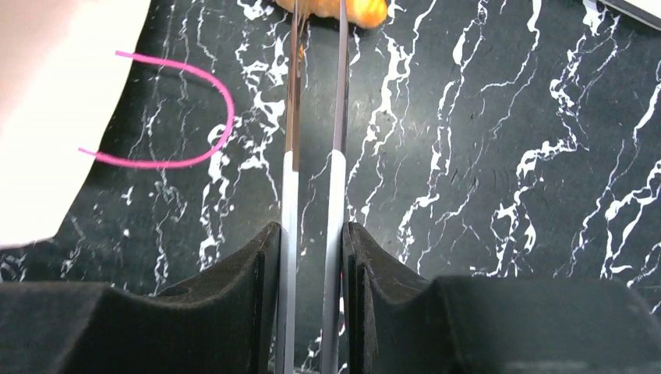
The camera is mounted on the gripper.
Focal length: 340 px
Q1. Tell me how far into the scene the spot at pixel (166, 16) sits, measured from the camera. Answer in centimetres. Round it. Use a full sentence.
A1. The spot at pixel (166, 16) is at a depth of 28 centimetres.

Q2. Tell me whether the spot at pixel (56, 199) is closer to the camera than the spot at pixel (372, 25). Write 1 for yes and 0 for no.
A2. 1

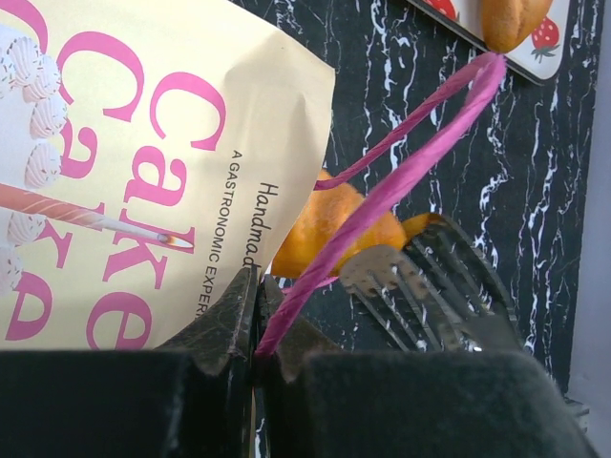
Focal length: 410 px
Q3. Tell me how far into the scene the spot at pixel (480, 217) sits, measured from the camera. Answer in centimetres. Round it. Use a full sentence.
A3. The spot at pixel (480, 217) is at a depth of 49 centimetres.

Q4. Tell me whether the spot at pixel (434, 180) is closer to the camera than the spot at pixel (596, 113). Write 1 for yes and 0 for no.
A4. 1

